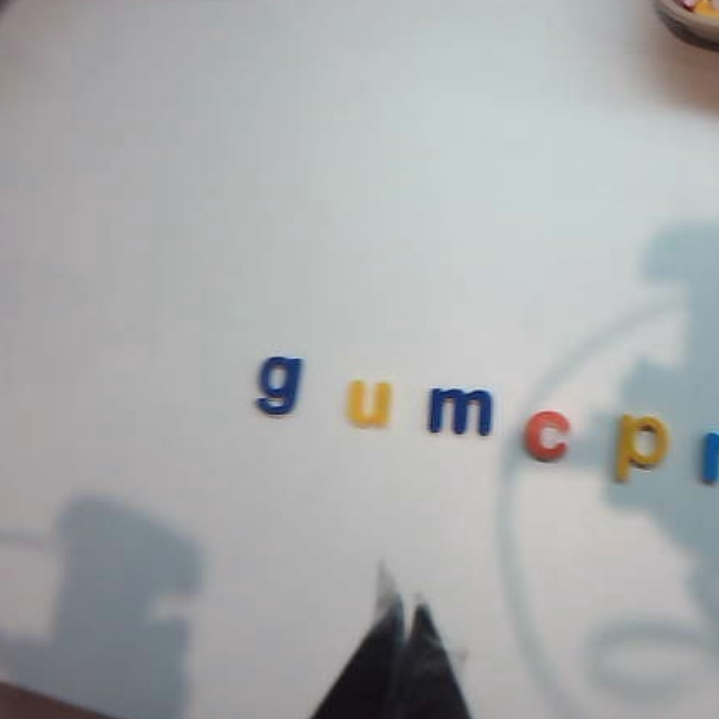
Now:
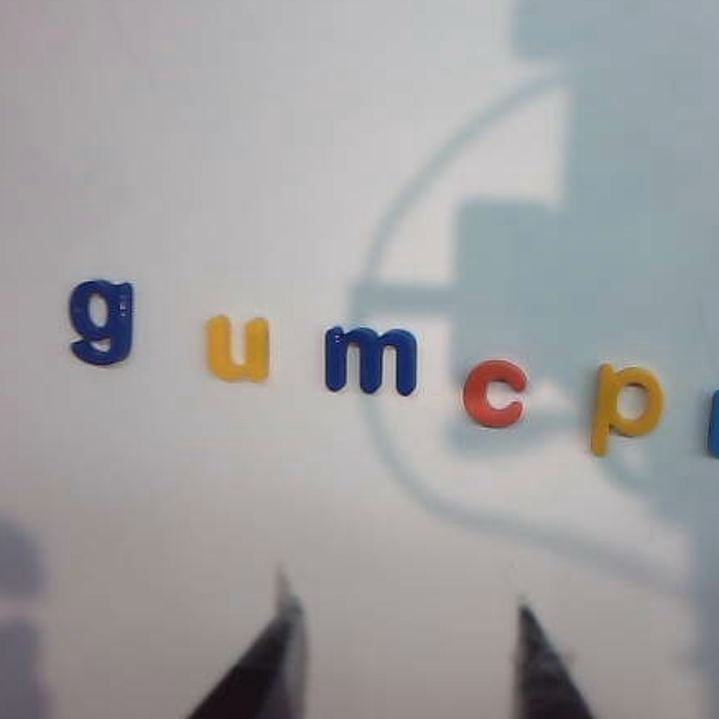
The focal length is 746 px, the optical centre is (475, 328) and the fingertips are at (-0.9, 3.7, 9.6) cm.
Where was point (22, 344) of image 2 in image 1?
[220, 402]
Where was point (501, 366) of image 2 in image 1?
[552, 416]
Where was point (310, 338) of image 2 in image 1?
[419, 395]
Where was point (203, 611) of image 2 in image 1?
[320, 604]
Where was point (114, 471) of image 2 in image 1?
[270, 494]
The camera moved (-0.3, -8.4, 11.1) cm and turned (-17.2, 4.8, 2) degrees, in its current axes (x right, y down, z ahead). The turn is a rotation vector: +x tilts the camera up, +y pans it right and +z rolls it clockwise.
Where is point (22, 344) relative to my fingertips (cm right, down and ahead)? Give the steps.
Match in image 1: (220, 402)
Lens distortion: small
Without the rotation = (220, 402) rotated by (17.2, -4.8, -2) degrees = (142, 185)
Shift in y = 185 - 344 = -159 px
Pixels from centre = 185 - 328 = -143 px
Depth = (focal length · move down - pixels from centre · move ahead) / shift = (746 · (-8.4) - (-143) · 11.1) / (-159) = (-6266.4 - (-1587.3)) / (-159) = -4679.1 / (-159) = 29.4 cm
Right of the camera ≈ -17.7 cm
Down from the camera ≈ 0.6 cm
From the fingertips = (right, down, depth) - fingertips = (-17.7, 0.6, 29.4) - (-0.9, 3.7, 9.6) = (-16.8, -3.1, 19.8) cm
Between the fingers? no
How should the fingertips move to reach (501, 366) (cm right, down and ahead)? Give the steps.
Match in image 1: (552, 416)
Lens distortion: small
Without the rotation = (552, 416) rotated by (17.2, -4.8, -2) degrees = (488, 188)
Shift in y = 188 - 366 = -178 px
Pixels from centre = 188 - 328 = -140 px
Depth = (focal length · move down - pixels from centre · move ahead) / shift = (746 · (-8.4) - (-140) · 11.1) / (-178) = (-6266.4 - (-1554)) / (-178) = -4712.4 / (-178) = 26.5 cm
Right of the camera = (x - centre x) · depth / focal length = (501 - 475) · 26.5 / 746 = 0.9 cm
Down from the camera = (y - centre y) · depth / focal length = (366 - 328) · 26.5 / 746 = 1.3 cm
From the fingertips = (right, down, depth) - fingertips = (0.9, 1.3, 26.5) - (-0.9, 3.7, 9.6) = (1.8, -2.4, 16.9) cm
Between the fingers? no
